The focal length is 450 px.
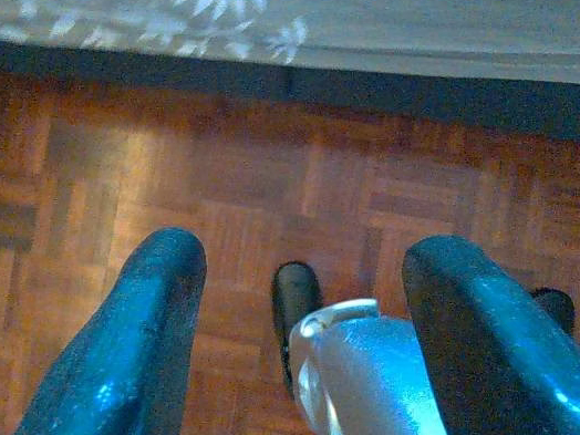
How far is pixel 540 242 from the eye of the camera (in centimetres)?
67.2

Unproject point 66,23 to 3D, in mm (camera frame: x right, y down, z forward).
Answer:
(-219, -190, 427)

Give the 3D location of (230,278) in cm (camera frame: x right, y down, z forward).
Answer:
(-9.2, 9.4, 67.8)

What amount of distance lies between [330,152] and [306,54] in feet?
0.816

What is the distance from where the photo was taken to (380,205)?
2.222 feet

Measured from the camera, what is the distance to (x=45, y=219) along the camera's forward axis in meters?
0.680

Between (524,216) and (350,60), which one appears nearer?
(350,60)

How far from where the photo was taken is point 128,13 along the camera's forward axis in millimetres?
406

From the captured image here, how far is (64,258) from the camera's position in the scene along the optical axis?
67.9 centimetres

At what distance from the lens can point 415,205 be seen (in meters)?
0.676

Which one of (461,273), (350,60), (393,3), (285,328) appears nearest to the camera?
(461,273)

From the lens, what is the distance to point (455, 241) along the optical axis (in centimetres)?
9.4

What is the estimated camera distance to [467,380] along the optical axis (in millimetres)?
76

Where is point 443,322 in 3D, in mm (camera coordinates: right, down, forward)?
(30, 20, 86)

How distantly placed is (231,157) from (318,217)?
0.526ft

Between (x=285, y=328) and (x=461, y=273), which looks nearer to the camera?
(x=461, y=273)

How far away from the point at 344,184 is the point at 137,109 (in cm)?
33.8

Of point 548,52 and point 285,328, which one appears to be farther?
point 285,328

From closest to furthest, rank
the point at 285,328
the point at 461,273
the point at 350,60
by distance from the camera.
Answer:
the point at 461,273 < the point at 350,60 < the point at 285,328

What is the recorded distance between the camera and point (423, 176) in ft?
2.217

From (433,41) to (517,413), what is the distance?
0.382 m

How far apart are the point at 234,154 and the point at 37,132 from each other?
0.315 meters

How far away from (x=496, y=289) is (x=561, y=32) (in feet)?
1.206
